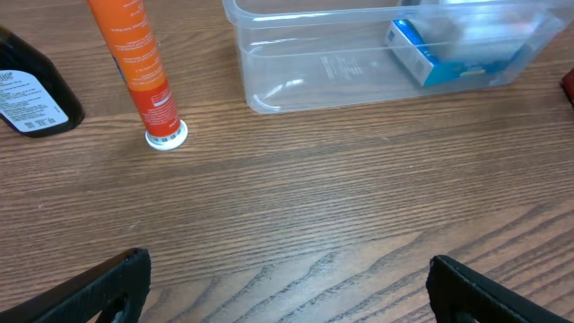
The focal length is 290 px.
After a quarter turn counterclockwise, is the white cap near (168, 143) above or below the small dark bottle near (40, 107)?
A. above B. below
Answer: A
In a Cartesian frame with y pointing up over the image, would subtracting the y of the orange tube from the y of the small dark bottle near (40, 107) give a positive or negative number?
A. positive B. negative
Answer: B
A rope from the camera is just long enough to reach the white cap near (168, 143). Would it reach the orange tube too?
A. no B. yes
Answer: B
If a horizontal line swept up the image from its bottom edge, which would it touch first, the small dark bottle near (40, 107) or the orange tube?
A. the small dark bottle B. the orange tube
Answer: A
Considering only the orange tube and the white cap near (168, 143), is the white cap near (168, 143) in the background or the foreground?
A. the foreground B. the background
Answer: B
